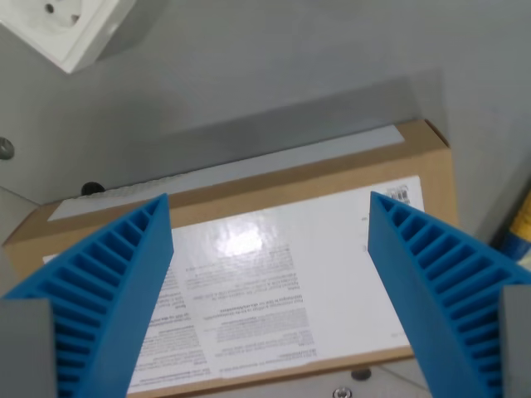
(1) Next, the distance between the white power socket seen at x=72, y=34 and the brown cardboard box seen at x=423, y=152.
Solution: The actual distance between the white power socket seen at x=72, y=34 and the brown cardboard box seen at x=423, y=152 is close to 209 mm.
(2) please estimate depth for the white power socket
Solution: Looking through the camera, the white power socket is about 279 mm away.
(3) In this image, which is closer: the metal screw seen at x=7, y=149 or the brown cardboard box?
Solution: Between the metal screw seen at x=7, y=149 and the brown cardboard box, the lens is nearest to the brown cardboard box.
